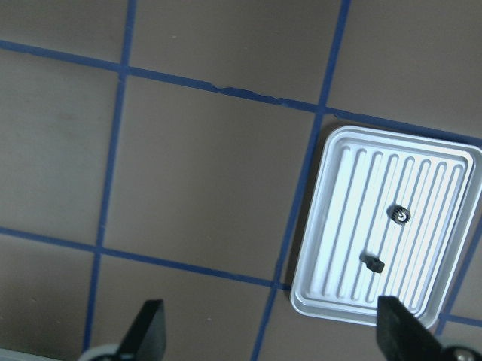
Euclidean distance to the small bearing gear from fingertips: 33.4 centimeters
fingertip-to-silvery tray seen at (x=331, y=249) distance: 31.9 centimeters
